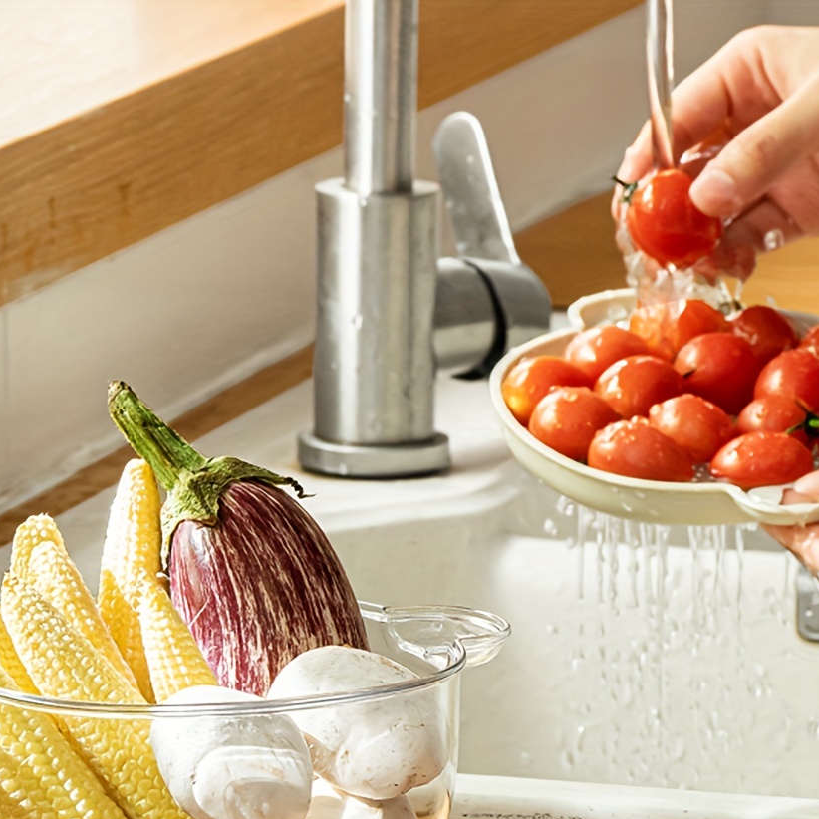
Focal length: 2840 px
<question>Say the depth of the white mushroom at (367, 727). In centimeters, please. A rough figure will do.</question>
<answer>Looks like 81 cm.</answer>
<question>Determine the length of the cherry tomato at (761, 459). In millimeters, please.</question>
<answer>Probably 39 mm.</answer>
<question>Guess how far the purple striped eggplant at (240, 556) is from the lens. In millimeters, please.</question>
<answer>Roughly 858 mm.</answer>
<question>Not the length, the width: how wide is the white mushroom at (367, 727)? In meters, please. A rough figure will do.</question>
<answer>Close to 0.05 m.</answer>
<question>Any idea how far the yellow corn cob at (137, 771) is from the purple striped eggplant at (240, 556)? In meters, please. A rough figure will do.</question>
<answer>They're about 0.08 m apart.</answer>
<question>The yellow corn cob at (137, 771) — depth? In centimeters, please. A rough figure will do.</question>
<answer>It's roughly 83 cm from the lens.</answer>
